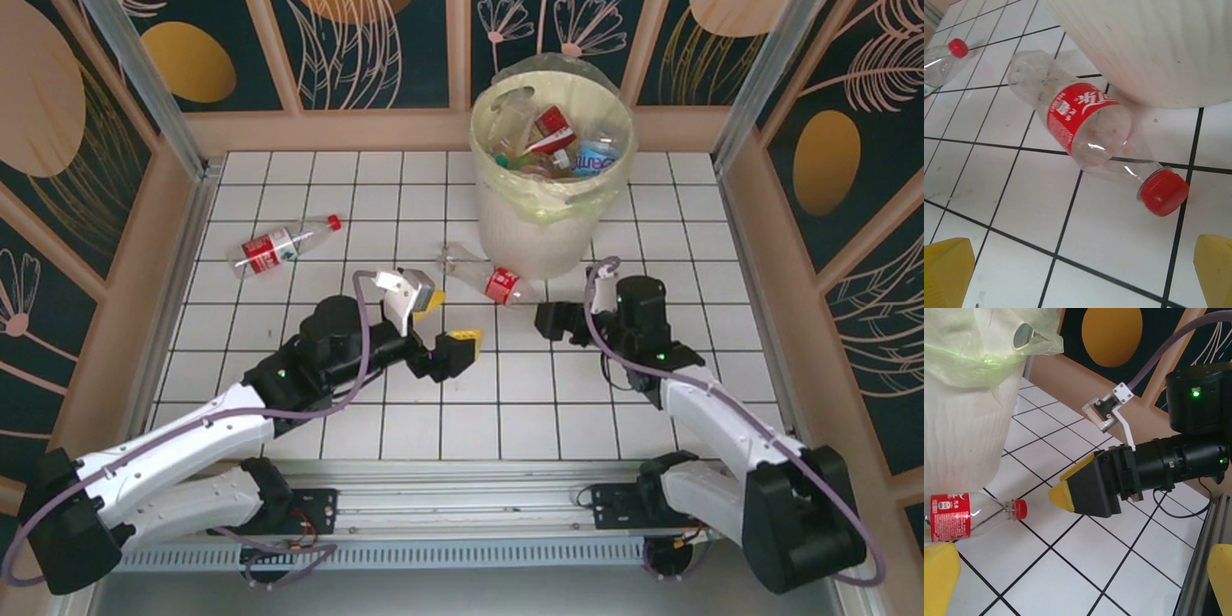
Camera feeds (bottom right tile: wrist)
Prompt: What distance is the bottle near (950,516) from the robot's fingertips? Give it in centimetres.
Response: About 27.8 centimetres straight-line.

